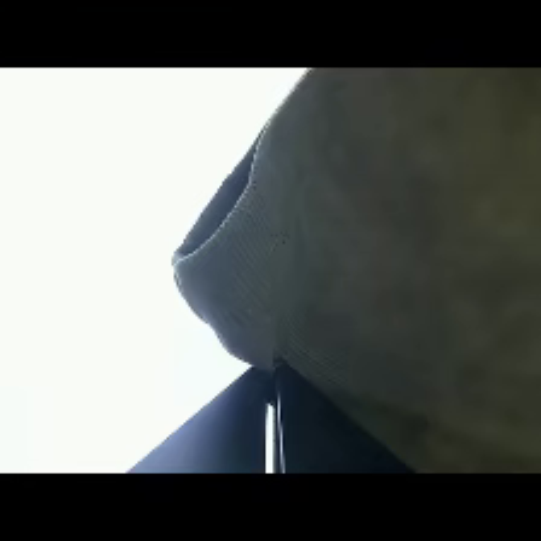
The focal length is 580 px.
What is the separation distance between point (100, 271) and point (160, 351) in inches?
1.66

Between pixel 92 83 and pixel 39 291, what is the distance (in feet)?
0.283

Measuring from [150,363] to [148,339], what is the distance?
0.011 m

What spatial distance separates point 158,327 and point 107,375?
3.1 cm

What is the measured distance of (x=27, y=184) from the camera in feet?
0.757

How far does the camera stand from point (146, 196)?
234 mm

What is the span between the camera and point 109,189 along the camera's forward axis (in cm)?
23.3

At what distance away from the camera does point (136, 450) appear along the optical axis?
255 mm

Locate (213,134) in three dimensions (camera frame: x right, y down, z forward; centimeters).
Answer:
(-1.5, -5.8, 23.0)

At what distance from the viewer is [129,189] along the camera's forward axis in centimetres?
23.4

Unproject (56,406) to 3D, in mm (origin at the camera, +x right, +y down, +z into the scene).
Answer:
(-84, 55, 249)

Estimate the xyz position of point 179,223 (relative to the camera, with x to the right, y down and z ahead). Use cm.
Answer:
(-2.9, -2.3, 23.7)

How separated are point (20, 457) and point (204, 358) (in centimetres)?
9.1

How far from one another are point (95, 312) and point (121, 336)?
0.015 meters

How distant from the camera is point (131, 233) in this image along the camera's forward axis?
0.778ft

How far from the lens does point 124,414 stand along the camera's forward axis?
9.90 inches

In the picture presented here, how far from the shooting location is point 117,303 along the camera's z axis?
0.796ft

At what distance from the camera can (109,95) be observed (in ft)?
0.739
